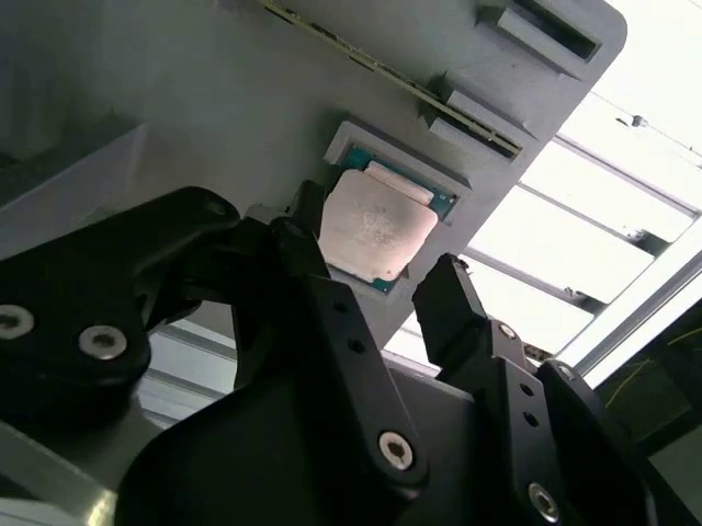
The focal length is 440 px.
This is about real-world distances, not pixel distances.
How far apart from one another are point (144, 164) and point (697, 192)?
236 millimetres

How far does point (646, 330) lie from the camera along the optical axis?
221mm

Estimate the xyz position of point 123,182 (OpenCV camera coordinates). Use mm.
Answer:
(-94, -33, 180)

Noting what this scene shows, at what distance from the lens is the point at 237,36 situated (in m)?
0.154

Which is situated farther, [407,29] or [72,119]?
[72,119]

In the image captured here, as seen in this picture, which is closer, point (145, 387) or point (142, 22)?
point (142, 22)

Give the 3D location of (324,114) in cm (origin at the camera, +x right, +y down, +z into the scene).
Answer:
(-1.0, -5.6, 16.7)

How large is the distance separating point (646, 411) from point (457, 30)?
1693 millimetres

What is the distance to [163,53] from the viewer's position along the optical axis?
158mm

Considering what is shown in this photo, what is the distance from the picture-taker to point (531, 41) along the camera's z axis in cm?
12.9

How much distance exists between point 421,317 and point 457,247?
5.9 centimetres

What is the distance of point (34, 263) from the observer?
2.63 inches

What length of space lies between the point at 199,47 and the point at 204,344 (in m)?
0.156

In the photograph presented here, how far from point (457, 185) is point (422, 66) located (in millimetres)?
46

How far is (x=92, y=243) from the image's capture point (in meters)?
0.076

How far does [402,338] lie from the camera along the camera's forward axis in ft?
0.768

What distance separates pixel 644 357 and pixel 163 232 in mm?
1547

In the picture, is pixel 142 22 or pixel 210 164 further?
pixel 210 164

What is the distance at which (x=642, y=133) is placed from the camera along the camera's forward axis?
172 mm

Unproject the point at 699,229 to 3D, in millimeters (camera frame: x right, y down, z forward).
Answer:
(156, -14, 191)

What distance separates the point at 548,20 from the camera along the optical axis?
12.9 cm

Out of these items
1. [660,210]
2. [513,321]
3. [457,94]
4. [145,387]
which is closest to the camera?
[457,94]

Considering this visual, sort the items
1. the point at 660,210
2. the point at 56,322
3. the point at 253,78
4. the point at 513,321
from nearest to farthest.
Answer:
the point at 56,322 → the point at 253,78 → the point at 660,210 → the point at 513,321
